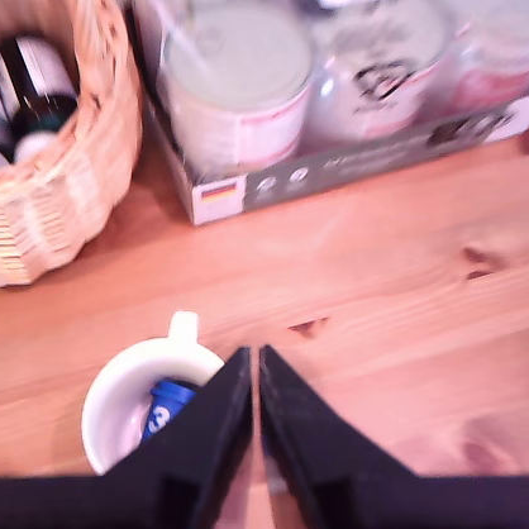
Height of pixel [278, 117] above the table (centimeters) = 10
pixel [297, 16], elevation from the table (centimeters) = 12
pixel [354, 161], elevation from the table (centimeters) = 3
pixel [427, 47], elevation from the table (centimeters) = 12
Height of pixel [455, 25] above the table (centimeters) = 11
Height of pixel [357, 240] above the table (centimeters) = 0
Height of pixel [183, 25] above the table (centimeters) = 12
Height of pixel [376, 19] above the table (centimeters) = 12
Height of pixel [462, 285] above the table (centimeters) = 0
